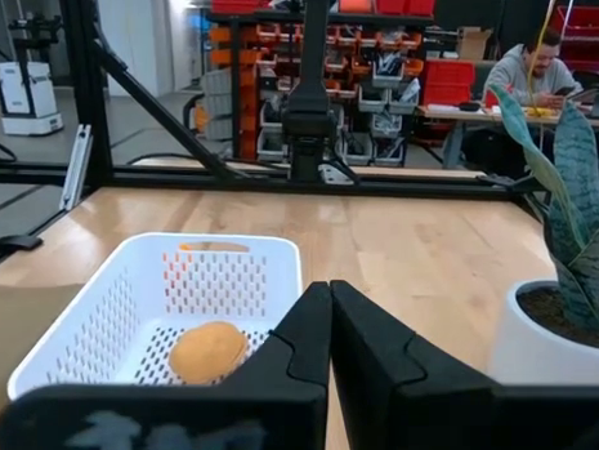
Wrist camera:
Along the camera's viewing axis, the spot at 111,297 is 30.9 cm out.
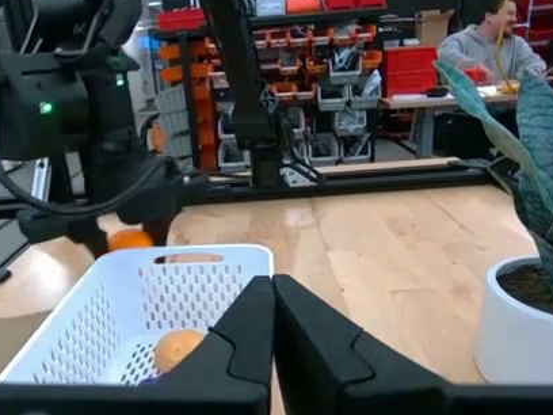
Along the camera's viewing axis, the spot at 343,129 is 206.5 cm out.
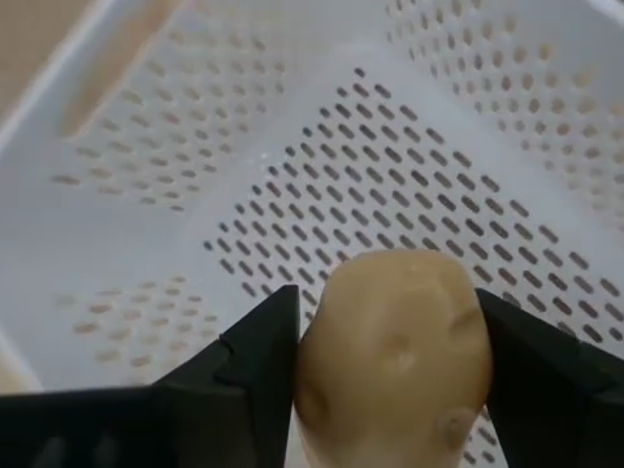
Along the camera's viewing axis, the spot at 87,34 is 10.9 cm out.
